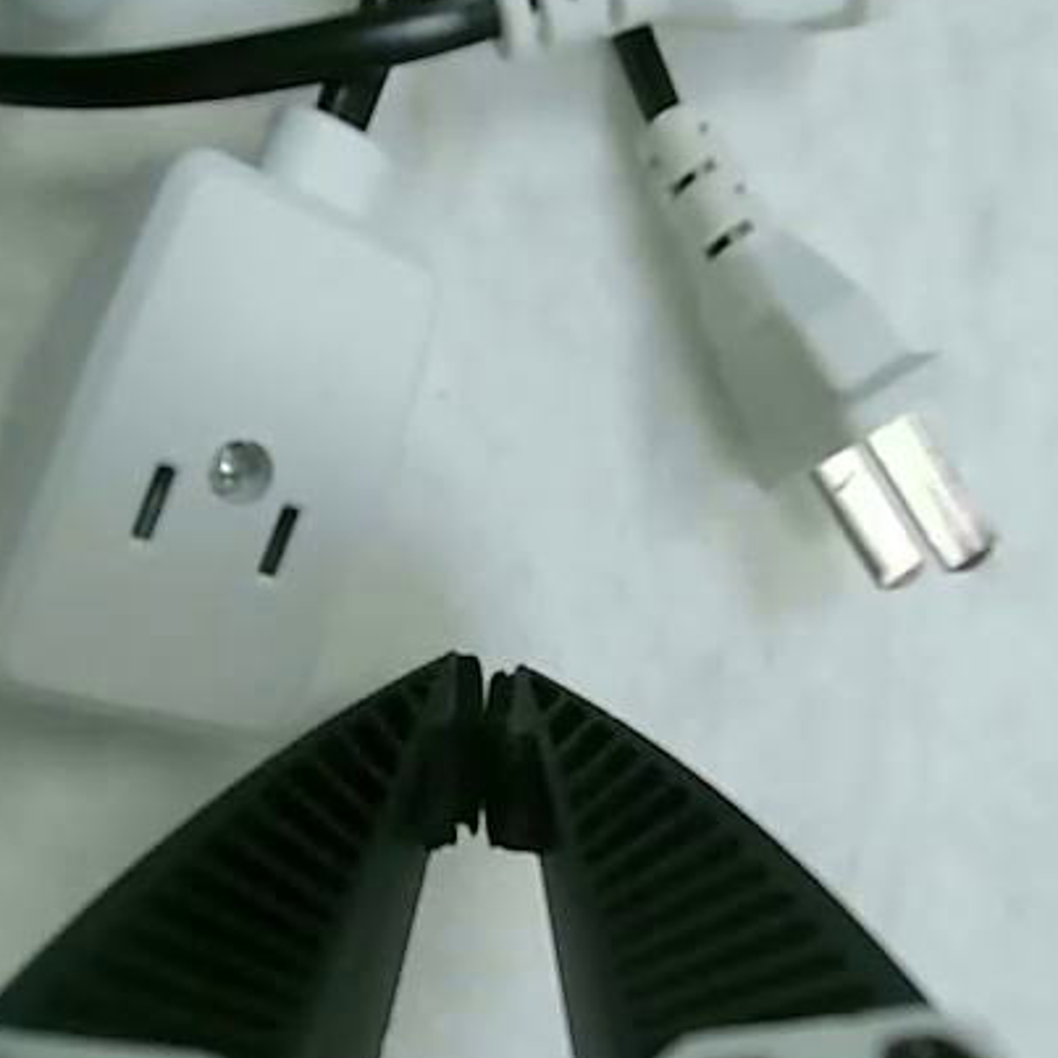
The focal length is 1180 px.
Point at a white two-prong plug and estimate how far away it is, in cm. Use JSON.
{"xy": [817, 368], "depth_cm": 11.0}
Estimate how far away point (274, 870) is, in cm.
9.5
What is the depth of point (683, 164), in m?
0.117
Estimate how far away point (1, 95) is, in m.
0.105
